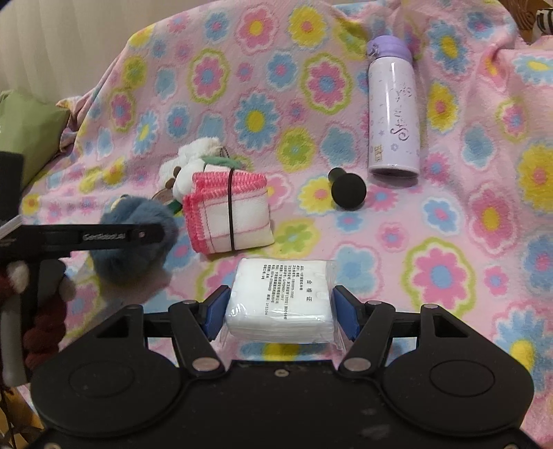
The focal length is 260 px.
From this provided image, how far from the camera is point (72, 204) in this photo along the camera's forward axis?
34.0cm

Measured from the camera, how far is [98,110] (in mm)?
344

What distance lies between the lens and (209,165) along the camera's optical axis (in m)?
0.239

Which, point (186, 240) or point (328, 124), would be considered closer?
point (186, 240)

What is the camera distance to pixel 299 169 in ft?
1.069

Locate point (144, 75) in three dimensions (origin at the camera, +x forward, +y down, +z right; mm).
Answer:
(315, -247, -222)

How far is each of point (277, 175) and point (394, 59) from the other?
21.8 cm

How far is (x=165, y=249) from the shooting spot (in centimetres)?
26.4

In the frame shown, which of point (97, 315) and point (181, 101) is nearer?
point (97, 315)

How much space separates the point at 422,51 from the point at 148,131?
412mm

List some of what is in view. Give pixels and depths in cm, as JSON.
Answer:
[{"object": "flowered blanket", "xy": [432, 242], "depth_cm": 20.7}, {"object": "white tissue pack", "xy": [281, 304], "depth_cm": 12.1}, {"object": "banded pink cloths", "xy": [230, 218], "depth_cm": 22.3}]

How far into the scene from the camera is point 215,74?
304mm

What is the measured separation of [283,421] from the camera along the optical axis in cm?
4.0

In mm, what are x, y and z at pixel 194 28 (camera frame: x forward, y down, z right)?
(275, -292, -129)

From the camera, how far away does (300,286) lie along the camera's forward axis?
12.9 cm

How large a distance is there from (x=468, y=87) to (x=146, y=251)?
1.285 ft

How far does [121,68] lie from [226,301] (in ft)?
1.384

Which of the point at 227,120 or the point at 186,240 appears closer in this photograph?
the point at 186,240
